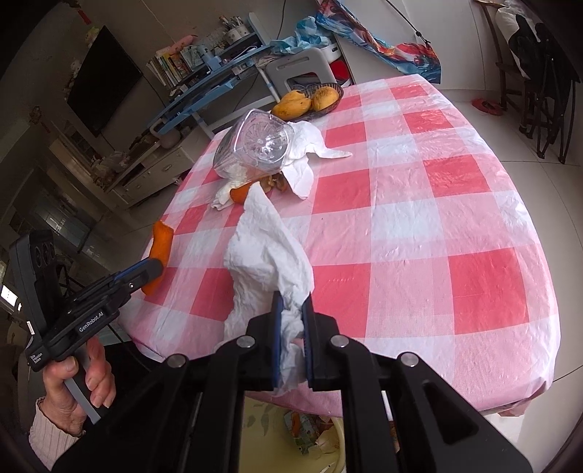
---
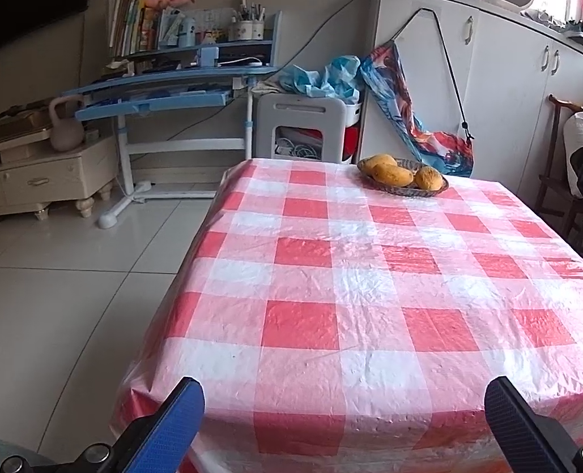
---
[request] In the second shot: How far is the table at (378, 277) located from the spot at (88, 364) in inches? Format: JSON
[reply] {"value_in": 29.4}
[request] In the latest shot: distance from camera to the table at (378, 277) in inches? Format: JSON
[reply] {"value_in": 12.4}
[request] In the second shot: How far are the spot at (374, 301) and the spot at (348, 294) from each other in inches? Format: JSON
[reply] {"value_in": 0.9}
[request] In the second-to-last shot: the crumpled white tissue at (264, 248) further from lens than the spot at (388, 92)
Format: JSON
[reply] {"value": false}
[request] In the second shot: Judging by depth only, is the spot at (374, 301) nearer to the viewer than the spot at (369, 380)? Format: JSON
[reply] {"value": false}
